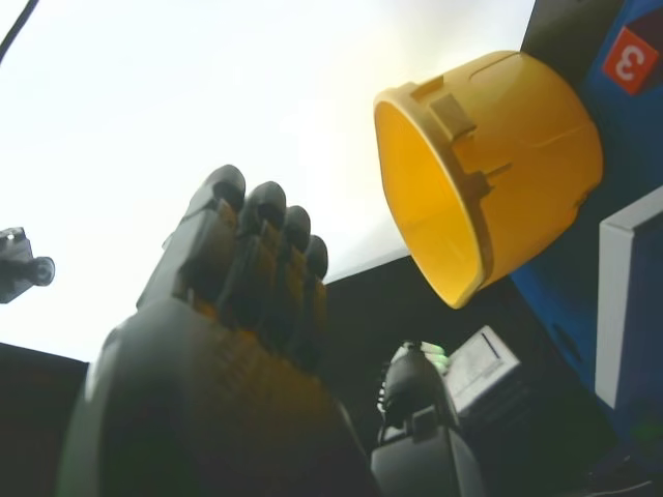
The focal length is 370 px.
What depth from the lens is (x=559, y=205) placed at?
0.827 ft

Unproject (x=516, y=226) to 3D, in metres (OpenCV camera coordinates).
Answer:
(0.120, -0.038, 0.242)

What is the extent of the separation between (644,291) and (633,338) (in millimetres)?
36

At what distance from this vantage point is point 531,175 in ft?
0.768

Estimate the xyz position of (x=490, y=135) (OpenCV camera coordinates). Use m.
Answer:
(0.096, -0.093, 0.224)

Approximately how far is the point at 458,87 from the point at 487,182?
7.1 centimetres

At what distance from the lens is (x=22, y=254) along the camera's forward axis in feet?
0.678

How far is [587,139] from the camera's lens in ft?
0.808

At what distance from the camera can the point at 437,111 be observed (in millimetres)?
217

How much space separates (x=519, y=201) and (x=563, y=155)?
49 mm

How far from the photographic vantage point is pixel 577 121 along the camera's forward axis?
245 millimetres

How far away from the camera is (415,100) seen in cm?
22.7

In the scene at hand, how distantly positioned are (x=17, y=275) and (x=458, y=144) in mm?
272

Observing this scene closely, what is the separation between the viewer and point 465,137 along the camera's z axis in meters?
0.218

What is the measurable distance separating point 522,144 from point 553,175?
33mm

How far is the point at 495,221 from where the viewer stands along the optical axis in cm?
23.1

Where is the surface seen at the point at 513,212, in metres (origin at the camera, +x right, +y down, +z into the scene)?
(0.115, -0.046, 0.235)
